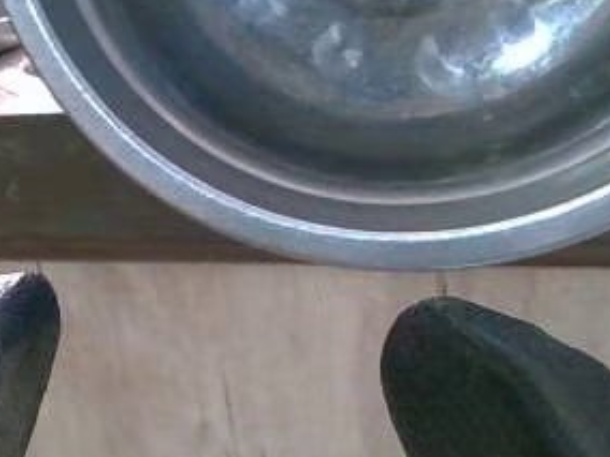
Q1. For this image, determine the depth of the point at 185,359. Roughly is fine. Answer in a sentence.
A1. Relative to the camera, the point at 185,359 sits at a depth of 54 centimetres.

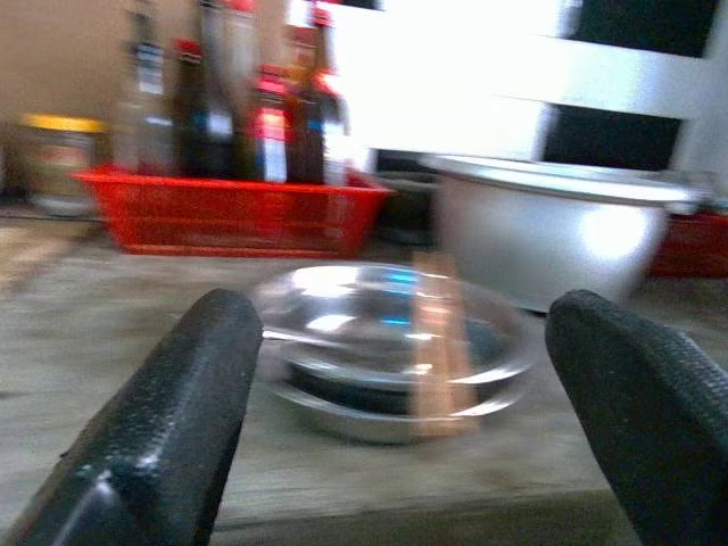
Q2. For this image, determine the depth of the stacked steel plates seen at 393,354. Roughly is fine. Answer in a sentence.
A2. Relative to the camera, the stacked steel plates seen at 393,354 sits at a depth of 30 centimetres.

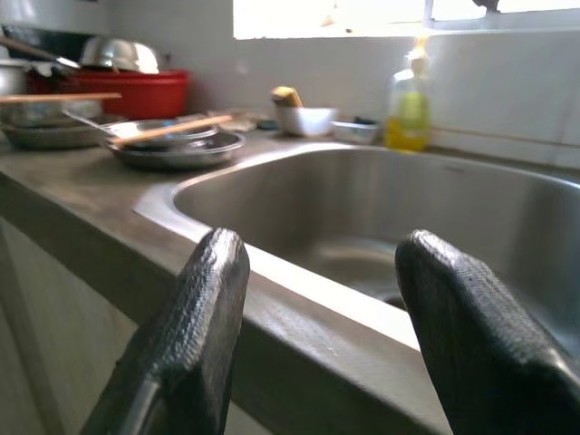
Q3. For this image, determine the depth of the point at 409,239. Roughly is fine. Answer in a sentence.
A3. Relative to the camera, the point at 409,239 sits at a depth of 10 centimetres.

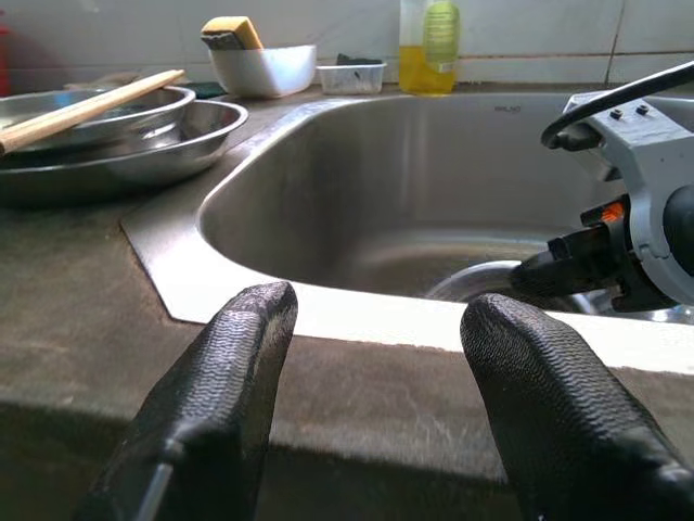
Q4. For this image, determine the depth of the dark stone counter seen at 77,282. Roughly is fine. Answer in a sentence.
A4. Relative to the camera, the dark stone counter seen at 77,282 sits at a depth of 17 centimetres.

